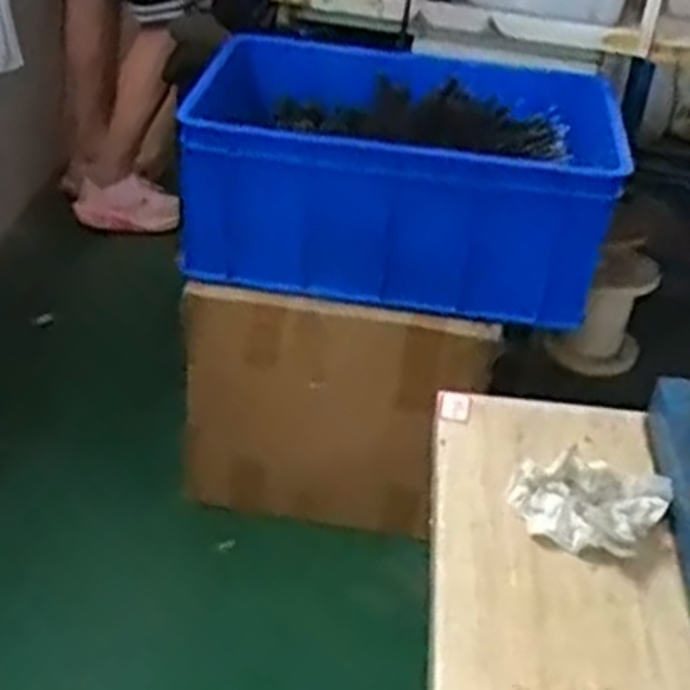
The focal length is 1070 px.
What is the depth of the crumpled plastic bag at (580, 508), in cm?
72.1
